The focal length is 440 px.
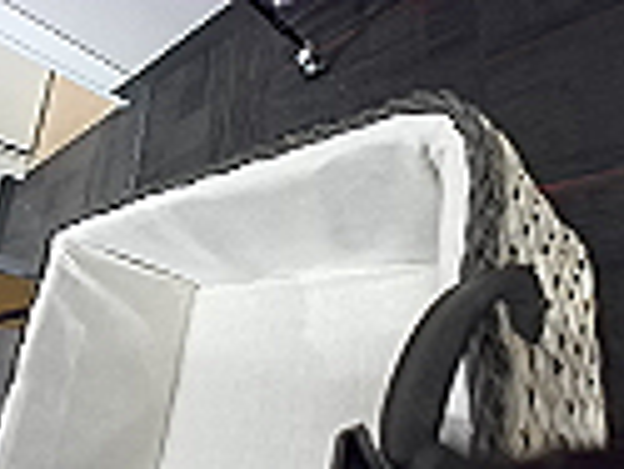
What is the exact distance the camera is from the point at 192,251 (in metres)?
0.36

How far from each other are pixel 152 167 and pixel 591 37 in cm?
155.8

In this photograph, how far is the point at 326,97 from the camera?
1.27 m

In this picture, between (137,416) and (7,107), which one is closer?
(137,416)

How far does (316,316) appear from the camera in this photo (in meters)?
0.33

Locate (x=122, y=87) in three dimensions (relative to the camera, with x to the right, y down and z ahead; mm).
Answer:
(-886, -688, 2028)

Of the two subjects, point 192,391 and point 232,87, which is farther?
point 232,87

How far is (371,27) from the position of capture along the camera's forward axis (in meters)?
1.23

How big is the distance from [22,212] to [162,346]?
296.4cm

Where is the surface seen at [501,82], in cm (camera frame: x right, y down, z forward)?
(40.5, -32.5, 93.6)

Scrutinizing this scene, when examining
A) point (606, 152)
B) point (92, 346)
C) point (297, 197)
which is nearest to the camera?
point (297, 197)

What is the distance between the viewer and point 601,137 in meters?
0.78

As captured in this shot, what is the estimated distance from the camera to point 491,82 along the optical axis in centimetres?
95.2

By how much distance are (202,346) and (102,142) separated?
7.167 ft

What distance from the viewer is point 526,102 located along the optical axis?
0.89 m

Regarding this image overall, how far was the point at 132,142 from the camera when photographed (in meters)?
2.01

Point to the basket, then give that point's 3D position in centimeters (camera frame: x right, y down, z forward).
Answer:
[262, 286], at (-4.3, 4.5, 37.2)

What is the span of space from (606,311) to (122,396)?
0.73 m
